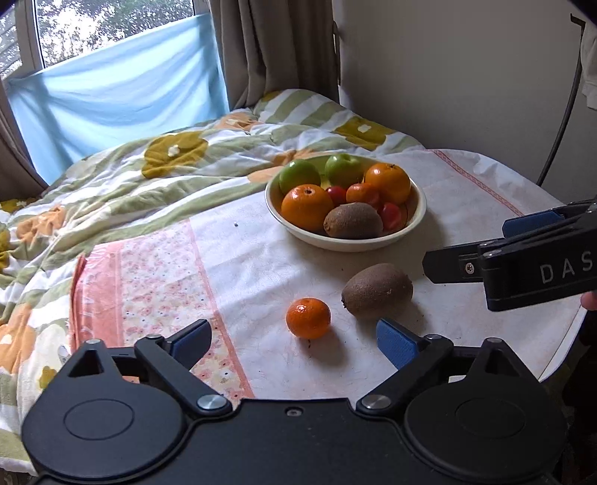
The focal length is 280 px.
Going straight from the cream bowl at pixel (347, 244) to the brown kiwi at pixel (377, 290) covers 2.4 inches.
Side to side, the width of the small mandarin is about 1.5 inches.
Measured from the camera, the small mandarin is 8.7 inches away.
